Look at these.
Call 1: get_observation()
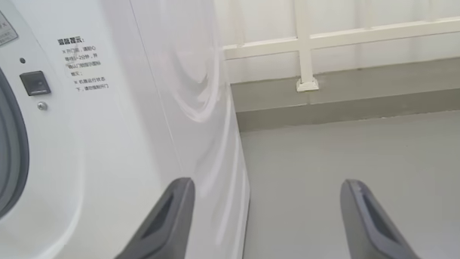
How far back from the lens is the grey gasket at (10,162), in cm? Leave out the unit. 41.3
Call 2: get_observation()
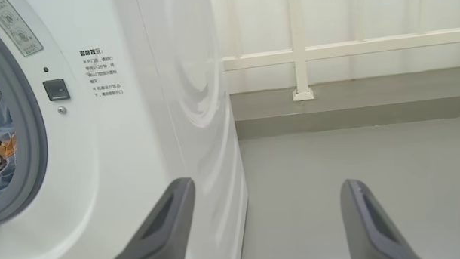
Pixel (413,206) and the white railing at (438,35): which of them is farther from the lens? white railing at (438,35)
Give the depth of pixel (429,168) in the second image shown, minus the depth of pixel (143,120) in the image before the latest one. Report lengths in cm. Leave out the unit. 58.2
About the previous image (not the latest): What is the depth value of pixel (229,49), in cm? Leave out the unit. 121.9
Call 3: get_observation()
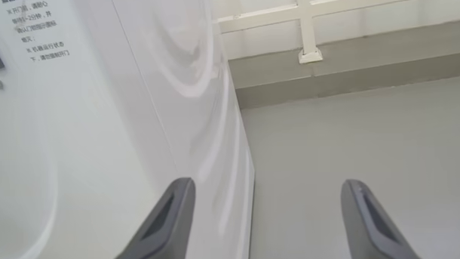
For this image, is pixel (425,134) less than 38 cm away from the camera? nope
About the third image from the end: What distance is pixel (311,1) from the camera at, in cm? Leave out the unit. 117.4
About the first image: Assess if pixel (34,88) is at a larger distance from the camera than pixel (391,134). nope
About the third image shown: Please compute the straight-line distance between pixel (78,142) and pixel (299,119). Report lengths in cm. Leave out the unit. 82.0
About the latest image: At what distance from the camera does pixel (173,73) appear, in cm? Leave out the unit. 41.6
